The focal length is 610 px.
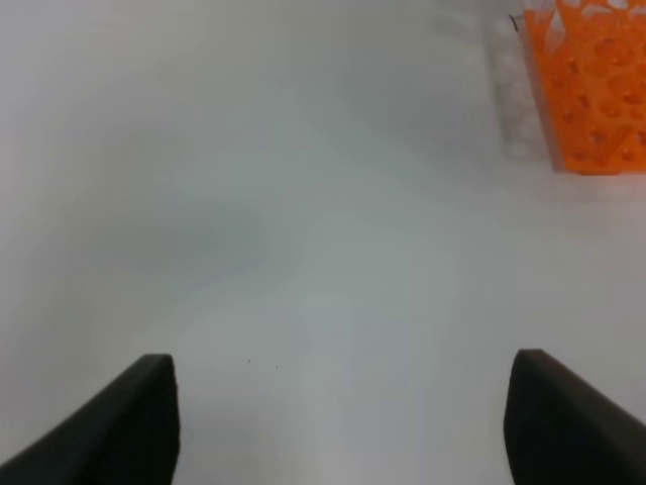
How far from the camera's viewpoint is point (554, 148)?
37.3 cm

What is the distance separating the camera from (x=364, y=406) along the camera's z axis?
28.3cm

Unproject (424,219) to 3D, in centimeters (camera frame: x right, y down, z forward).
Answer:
(5.6, -1.1, 33.9)

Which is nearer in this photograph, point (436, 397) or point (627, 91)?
point (436, 397)

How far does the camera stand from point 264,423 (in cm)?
27.7

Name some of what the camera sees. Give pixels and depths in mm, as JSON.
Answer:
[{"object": "rack", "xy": [597, 91], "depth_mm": 354}]

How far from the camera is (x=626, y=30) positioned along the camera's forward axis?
38.0 cm

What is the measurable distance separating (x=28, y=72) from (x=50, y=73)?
0.01 m

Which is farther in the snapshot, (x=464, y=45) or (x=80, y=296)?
(x=464, y=45)

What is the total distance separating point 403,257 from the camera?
32.6 cm

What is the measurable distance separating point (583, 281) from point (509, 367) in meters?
0.07

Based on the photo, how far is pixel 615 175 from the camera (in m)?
0.36

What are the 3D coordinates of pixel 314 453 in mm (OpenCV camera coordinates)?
(-4, 94, 271)

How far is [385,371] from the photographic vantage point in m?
0.29

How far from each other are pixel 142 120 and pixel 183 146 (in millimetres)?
32

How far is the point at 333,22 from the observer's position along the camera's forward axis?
0.42m

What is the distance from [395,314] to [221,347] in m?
0.09

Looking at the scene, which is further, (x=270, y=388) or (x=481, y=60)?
(x=481, y=60)
